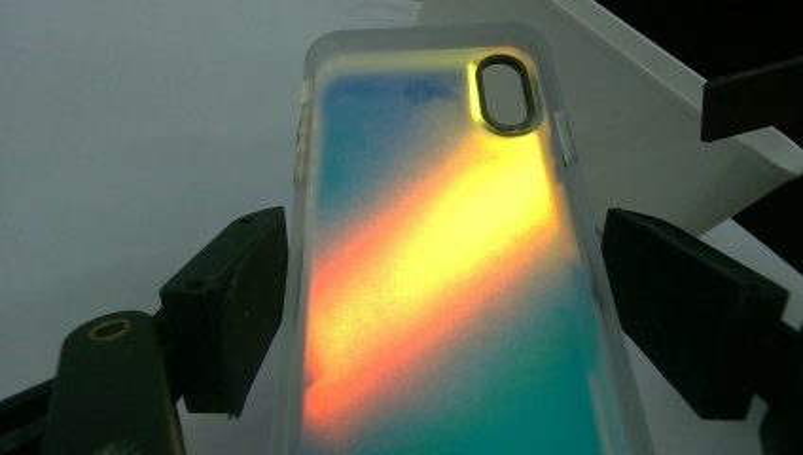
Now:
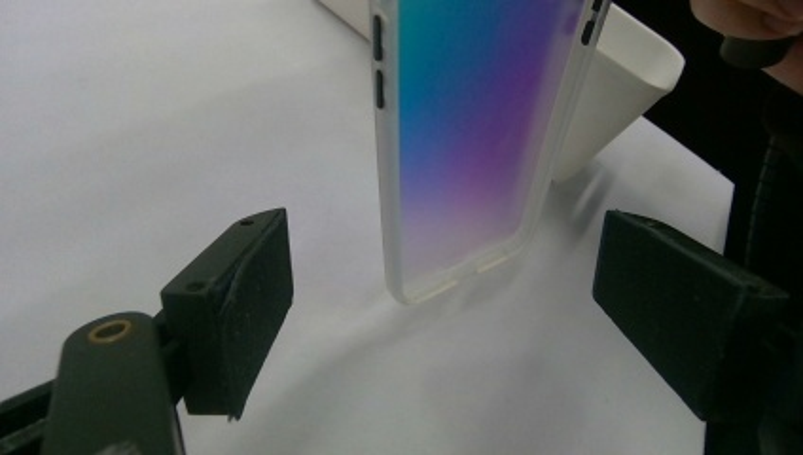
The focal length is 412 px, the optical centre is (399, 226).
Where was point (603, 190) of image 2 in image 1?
hidden
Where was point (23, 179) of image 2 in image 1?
[117, 135]
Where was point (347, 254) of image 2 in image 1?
hidden
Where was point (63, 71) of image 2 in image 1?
[182, 60]
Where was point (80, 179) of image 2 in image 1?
[166, 146]
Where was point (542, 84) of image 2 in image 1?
moved
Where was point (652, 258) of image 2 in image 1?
on the gripper
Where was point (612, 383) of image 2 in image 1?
out of view
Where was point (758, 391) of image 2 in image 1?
on the gripper
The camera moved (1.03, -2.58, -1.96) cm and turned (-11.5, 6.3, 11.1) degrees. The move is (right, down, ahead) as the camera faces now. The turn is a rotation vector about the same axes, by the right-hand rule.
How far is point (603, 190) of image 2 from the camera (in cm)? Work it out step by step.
Same point in image 1: hidden, so can't triangulate
Estimated depth ~ 31.9 cm
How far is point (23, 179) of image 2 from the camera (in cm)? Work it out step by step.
Same point in image 1: (117, 135)
Lens distortion: small
Corrected for the turn = (117, 135) rotated by (11.5, -6.3, -11.1) degrees = (2, 102)
Parallax in y = 102 - 179 = -77 px
Pixels from centre = 102 - 226 = -124 px
Depth = (focal length * move down - pixels from centre * move ahead) / parallax = (412 * (-2.58) - (-124) * (-1.96)) / (-77) = (-1062.96 - 243.04) / (-77) = -1306 / (-77) = 17.0 cm
